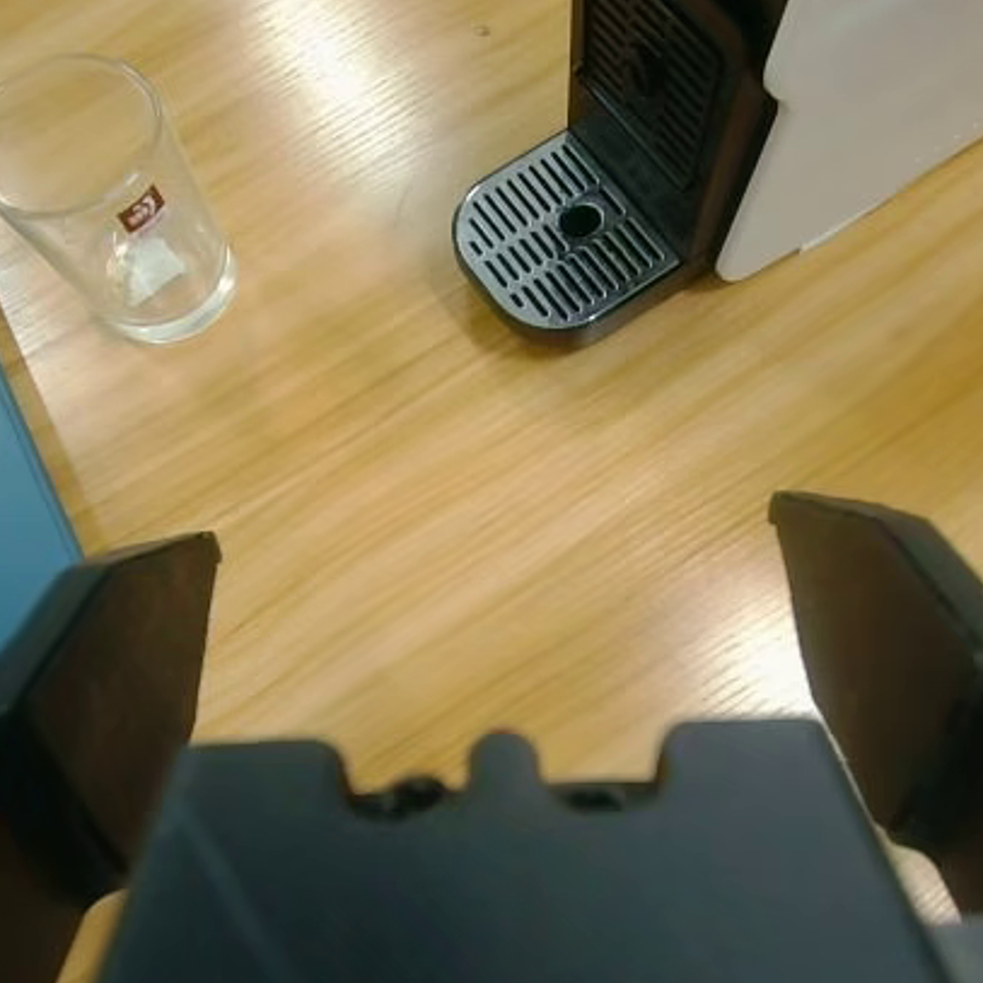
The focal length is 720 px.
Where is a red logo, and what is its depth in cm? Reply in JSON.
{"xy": [146, 208], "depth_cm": 25.7}
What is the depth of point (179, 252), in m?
0.285
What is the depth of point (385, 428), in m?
0.315
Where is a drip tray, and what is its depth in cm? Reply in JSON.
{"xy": [554, 240], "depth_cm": 30.6}
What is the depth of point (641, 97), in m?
0.261
